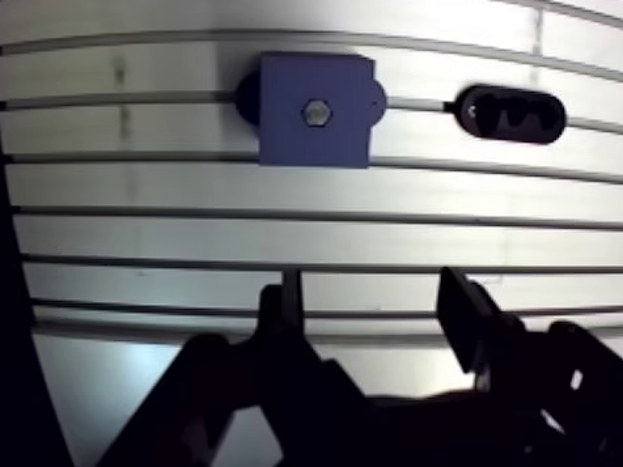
Question: At what distance from the camera does the slotted table at 386,220 appear in inches? Tell me briefly.
Answer: Roughly 17.3 inches from the viewpoint.

Question: Please tell me the depth of the black oval holder at 509,114 as seen from the camera. Give it in inches. Answer in a sentence.
Answer: It's roughly 14.8 inches from the lens.

Question: Is it more than 8 inches from the camera to the bolt at 316,113? (Y/N)
Answer: Y

Question: As seen in the photo, which lies farther from the camera: the point at 178,106 or the blue block at 282,141? Answer in a sentence.
Answer: The point at 178,106 is more distant.

Question: Find the distance between the blue block at 282,141 and the point at 541,25. Give it in inches. Tell me briefly.
Answer: 9.8 inches or so.

Question: By what amount is the point at 274,444 deeper than the point at 215,292 in inches? Tell me briefly.
Answer: Around 2.8 inches, I think.

Question: Give me the range from the camera to the point at 512,86. Give it in inches. Tell me briefly.
Answer: Roughly 15.4 inches.

Question: how far away is the point at 187,113 from the camera in this shot
Give it in inches. Tell me briefly.
Answer: Somewhere near 15.3 inches.

